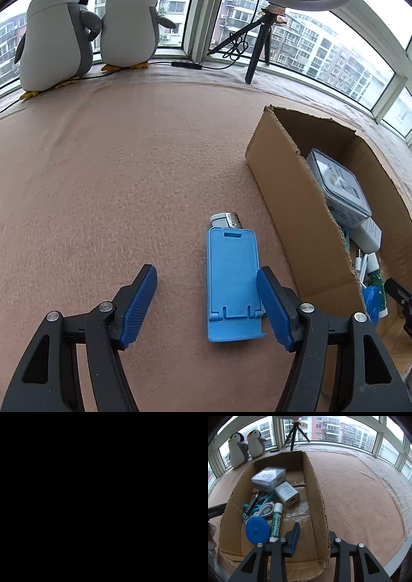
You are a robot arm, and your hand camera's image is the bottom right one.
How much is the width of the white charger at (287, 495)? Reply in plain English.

I'd put it at 1.4 inches.

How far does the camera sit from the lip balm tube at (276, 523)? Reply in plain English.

The camera is 4.6 inches from the lip balm tube at (276, 523).

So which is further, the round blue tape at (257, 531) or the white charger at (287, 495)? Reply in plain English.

The white charger is the farther one.

